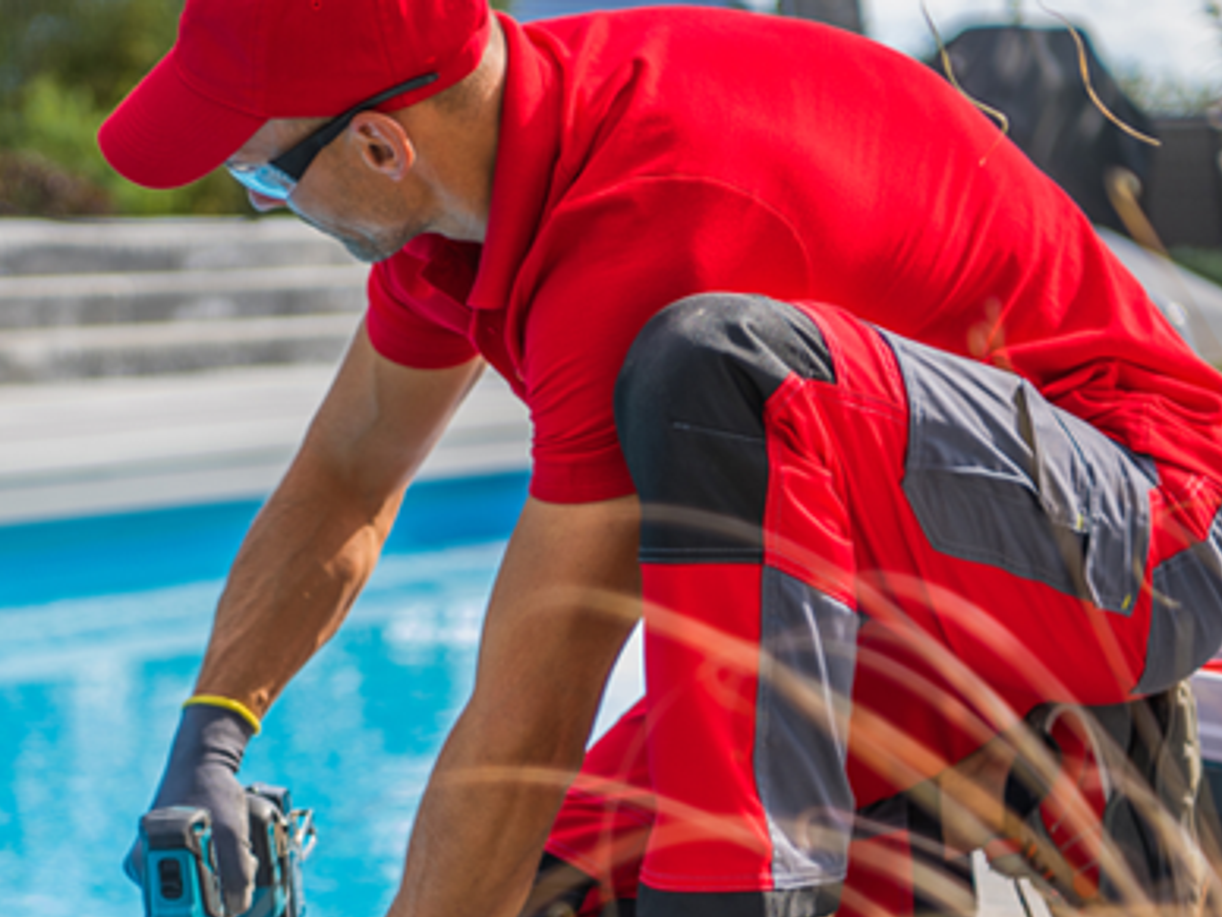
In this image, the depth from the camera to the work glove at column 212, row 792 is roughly 6.3 feet.
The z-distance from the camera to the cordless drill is 6.1 feet.
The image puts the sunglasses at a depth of 6.0 feet.
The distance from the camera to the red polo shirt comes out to 5.9 feet.
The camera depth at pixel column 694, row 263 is 5.8 feet.
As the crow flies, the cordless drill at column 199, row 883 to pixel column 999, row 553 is 2.0 feet.
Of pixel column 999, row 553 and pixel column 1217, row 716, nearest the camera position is pixel column 999, row 553.
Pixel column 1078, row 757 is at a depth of 6.2 feet.
